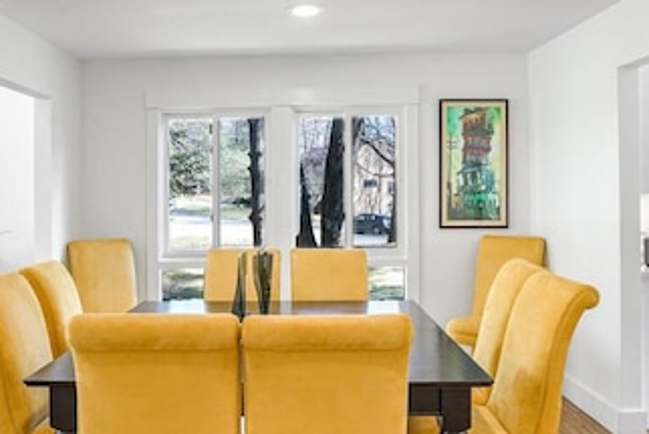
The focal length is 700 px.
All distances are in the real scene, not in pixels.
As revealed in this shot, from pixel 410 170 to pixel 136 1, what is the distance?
2.36m

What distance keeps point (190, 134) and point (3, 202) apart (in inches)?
56.7

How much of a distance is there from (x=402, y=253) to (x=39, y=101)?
8.89 ft

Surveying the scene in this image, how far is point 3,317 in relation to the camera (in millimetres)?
2429

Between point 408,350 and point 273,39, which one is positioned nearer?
point 408,350

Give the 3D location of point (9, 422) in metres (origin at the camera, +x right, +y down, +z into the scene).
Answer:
(-1.11, 0.72, 2.41)

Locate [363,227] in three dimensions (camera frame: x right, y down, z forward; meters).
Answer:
(0.29, 0.08, 5.22)

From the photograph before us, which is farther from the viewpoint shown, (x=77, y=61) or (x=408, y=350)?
(x=77, y=61)

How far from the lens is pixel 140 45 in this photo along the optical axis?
4.61m

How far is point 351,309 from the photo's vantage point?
3433mm

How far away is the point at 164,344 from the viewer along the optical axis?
1.80m

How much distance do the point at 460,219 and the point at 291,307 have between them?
2027 mm

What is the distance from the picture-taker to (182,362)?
1.83 metres

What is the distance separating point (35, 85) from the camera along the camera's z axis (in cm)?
419

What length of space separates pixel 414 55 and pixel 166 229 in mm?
2243

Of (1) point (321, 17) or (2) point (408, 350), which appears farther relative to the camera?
(1) point (321, 17)

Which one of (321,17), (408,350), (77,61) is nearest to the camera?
(408,350)

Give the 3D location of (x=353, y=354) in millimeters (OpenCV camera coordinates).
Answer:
(75, 359, 1833)

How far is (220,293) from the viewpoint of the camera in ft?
12.9

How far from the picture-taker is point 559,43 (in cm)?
461

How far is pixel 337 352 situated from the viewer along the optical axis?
1.83 m

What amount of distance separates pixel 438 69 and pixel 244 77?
1.41 m

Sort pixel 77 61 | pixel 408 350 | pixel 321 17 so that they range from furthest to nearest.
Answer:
pixel 77 61, pixel 321 17, pixel 408 350
